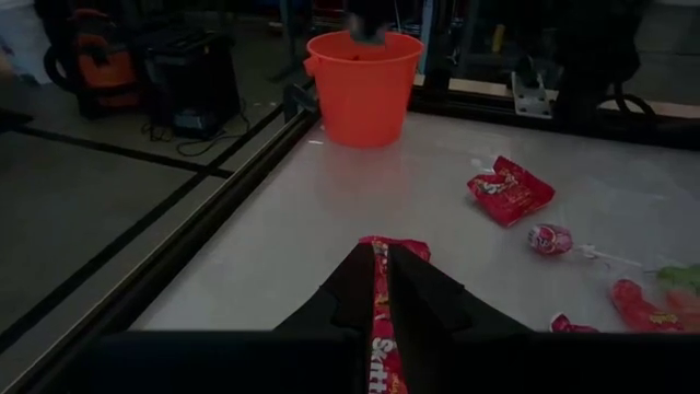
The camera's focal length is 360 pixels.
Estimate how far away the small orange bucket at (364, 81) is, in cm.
44.8
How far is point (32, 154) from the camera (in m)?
2.02
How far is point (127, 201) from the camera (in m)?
1.68
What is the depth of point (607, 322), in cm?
26.4
